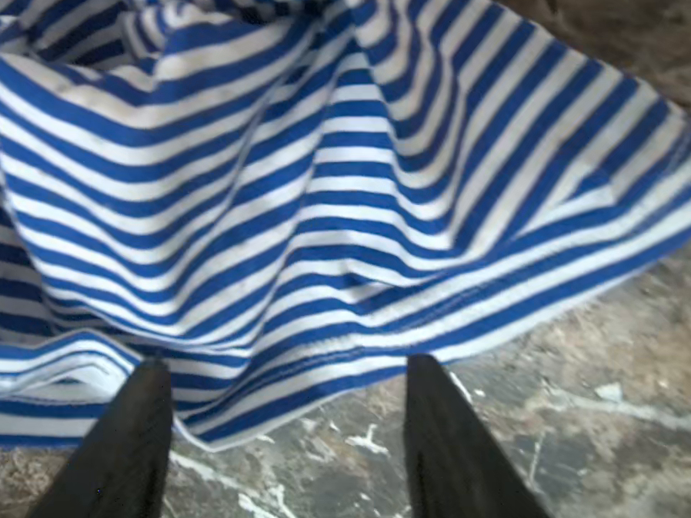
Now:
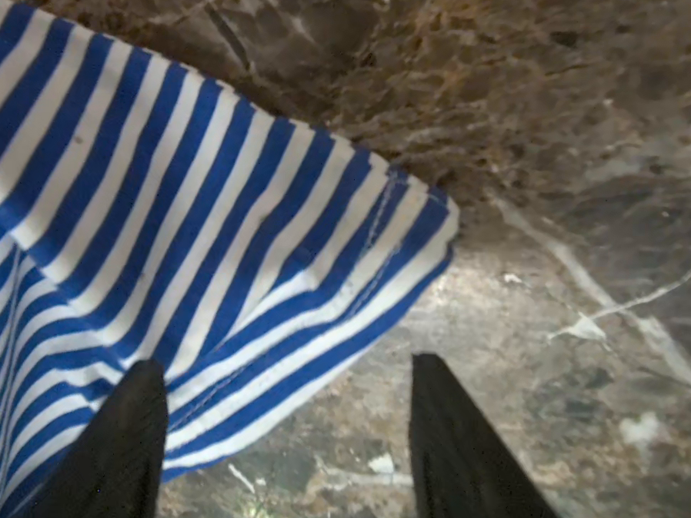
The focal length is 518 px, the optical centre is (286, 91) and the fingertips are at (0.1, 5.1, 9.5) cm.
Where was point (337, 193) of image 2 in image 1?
[637, 129]
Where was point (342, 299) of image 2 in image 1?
[630, 219]
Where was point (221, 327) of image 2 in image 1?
[515, 226]
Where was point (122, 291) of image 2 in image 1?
[448, 176]
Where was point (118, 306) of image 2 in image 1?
[444, 187]
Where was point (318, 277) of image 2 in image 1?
[616, 195]
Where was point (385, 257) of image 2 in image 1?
[680, 186]
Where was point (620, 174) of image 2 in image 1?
out of view
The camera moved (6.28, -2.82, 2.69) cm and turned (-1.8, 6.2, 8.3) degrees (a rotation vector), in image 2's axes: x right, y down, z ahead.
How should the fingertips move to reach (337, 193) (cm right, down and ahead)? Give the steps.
Same point in image 1: (637, 129)
Lens distortion: small
Without the rotation = (637, 129) rotated by (1.8, -6.2, -8.3) degrees = (561, 67)
Disparity in x = 561 − 337 = 224 px
Pixels from centre = 561 − 286 = 275 px
Depth = (focal length × move right − pixels from centre × move ahead) / disparity = (518 × 6.28 − 275 × 2.69) / 224 = (3253.04 − 739.75) / 224 = 2513.29 / 224 = 11.2 cm
Right of the camera = (x − centre x) × depth / focal length = (337 − 286) × 11.2 / 518 = 1.1 cm
Down from the camera = (y − centre y) × depth / focal length = (193 − 91) × 11.2 / 518 = 2.2 cm
Offset = (right, down, depth) − fingertips = (1.1, 2.2, 11.2) − (0.1, 5.1, 9.5) = (1.0, -2.9, 1.7) cm
Between the fingers? no
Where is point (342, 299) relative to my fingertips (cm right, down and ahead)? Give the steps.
Same point in image 1: (630, 219)
Lens distortion: small
Without the rotation = (630, 219) rotated by (1.8, -6.2, -8.3) degrees = (565, 151)
Disparity in x = 565 − 342 = 223 px
Pixels from centre = 565 − 286 = 279 px
Depth = (focal length × move right − pixels from centre × move ahead) / disparity = (518 × 6.28 − 279 × 2.69) / 223 = (3253.04 − 750.51) / 223 = 2502.53 / 223 = 11.2 cm
Right of the camera ≈ 1.2 cm
Down from the camera ≈ 4.2 cm
Offset = (right, down, depth) − fingertips = (1.2, 4.2, 11.2) − (0.1, 5.1, 9.5) = (1.1, -0.9, 1.7) cm
Between the fingers? no
